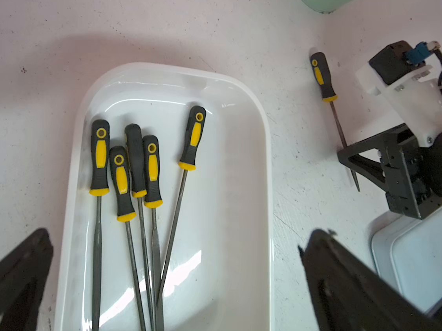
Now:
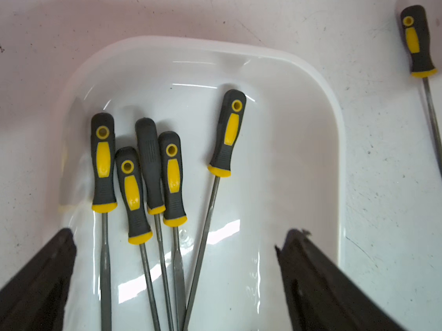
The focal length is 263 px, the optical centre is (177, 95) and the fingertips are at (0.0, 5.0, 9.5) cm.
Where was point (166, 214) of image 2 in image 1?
[147, 197]
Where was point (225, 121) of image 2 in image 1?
[191, 129]
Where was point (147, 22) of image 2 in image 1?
[134, 55]
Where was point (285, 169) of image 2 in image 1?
[234, 167]
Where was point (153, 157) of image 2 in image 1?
[138, 153]
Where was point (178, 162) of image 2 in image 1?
[157, 158]
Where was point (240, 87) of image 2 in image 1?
[202, 104]
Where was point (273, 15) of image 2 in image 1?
[225, 54]
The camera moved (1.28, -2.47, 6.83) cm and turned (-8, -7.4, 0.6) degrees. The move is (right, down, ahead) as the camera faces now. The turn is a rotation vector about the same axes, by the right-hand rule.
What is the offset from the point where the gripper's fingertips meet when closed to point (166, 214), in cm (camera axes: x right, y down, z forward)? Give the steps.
In image 1: (147, 197)
Lens distortion: small
Corrected for the turn = (147, 197) rotated by (8, 7.4, -0.6) degrees = (183, 156)
Parallax in y = 156 - 214 = -58 px
Pixels from centre = 156 - 95 = 61 px
Depth = (focal length × move down - pixels from centre × move ahead) / parallax = (263 × (-2.47) - 61 × 6.83) / (-58) = (-649.61 - 416.63) / (-58) = -1066.24 / (-58) = 18.4 cm
Right of the camera ≈ -0.7 cm
Down from the camera ≈ 7.8 cm
From the fingertips = (right, down, depth) - fingertips = (-0.7, 7.8, 18.4) - (0.0, 5.0, 9.5) = (-0.7, 2.8, 8.9) cm
If I closed now, would that point be between the fingertips? no
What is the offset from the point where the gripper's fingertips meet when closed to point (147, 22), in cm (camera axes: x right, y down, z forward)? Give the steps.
In image 1: (134, 55)
Lens distortion: small
Corrected for the turn = (134, 55) rotated by (8, 7.4, -0.6) degrees = (167, 17)
Parallax in x = 167 - 147 = 20 px
Pixels from centre = 167 - 177 = -10 px
Depth = (focal length × move right - pixels from centre × move ahead) / parallax = (263 × 1.28 - (-10) × 6.83) / 20 = (336.64 - (-68.3)) / 20 = 404.94 / 20 = 20.2 cm
Right of the camera ≈ -2.3 cm
Down from the camera ≈ -5.3 cm
From the fingertips = (right, down, depth) - fingertips = (-2.3, -5.3, 20.2) - (0.0, 5.0, 9.5) = (-2.3, -10.3, 10.7) cm
If I closed now, would that point be between the fingertips? no
